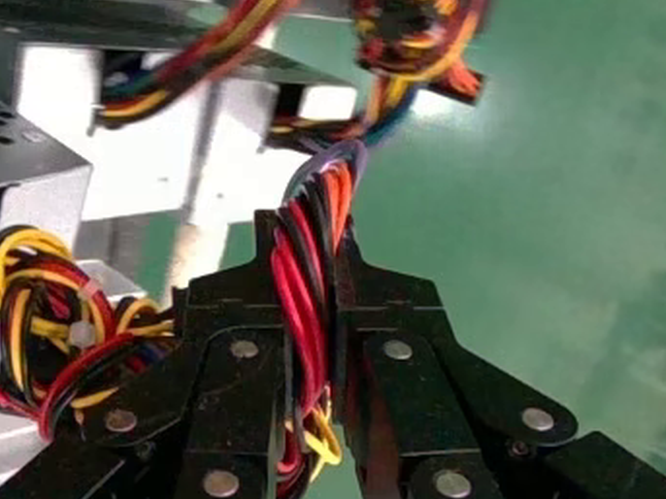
Which has the lower depth value, pixel (173,39) or pixel (430,379)?
Pixel (430,379)
I need to know: is pixel (181,92) nearer the camera than pixel (534,466) is?
No
How far away from the viewer does pixel (160,49) sit?
29.2 cm
What is the depth value of pixel (63,47)?
27.2 cm
Could you estimate how far pixel (47,24) is from the camera?
28.6 cm
